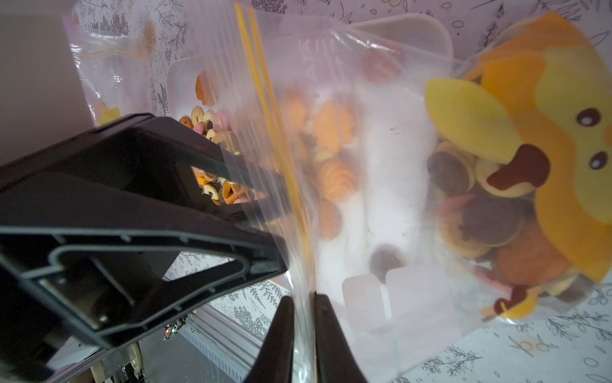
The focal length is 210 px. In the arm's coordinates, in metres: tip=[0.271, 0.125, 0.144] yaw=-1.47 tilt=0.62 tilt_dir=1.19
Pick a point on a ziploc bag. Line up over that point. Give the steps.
Ziploc bag: at (519, 168)
Where the gripper would land: (379, 220)
Gap right in the picture ≈ 0.077 m
Gap up in the picture ≈ 0.058 m
Picture right, in the arm's axes = (cos(yaw), sin(yaw)) = (cos(-1.47), sin(-1.47)) = (0.101, -0.995)
Picture up, in the arm's axes = (-sin(yaw), cos(yaw)) = (0.995, 0.101)
Move = gap right · picture right + gap up · picture up = 0.077 · (0.101, -0.995) + 0.058 · (0.995, 0.101) = (0.065, -0.071) m
Goal = tip + move = (0.271, 0.125) + (0.065, -0.071) = (0.336, 0.054) m
Length of the move = √(0.065² + (-0.071)²) = 0.096 m
Lined up before the move (within 0.02 m)? 0.096 ≥ 0.02, so no
